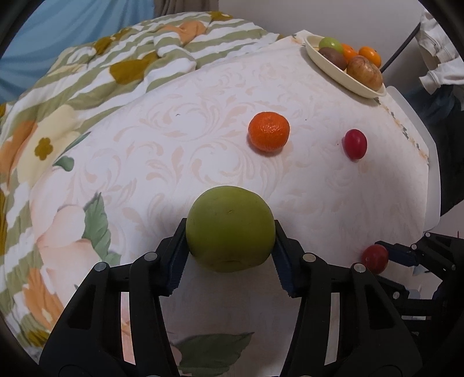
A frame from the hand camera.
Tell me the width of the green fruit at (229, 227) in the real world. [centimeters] For the green fruit at (229, 227), the width is 4.8 centimeters.
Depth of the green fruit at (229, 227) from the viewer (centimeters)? The distance between the lens and the green fruit at (229, 227) is 8.2 centimeters.
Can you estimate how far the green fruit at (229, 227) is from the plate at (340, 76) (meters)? The distance separating the plate at (340, 76) and the green fruit at (229, 227) is roughly 0.287 meters.
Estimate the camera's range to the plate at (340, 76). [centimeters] The distance between the lens and the plate at (340, 76) is 21.3 centimeters.
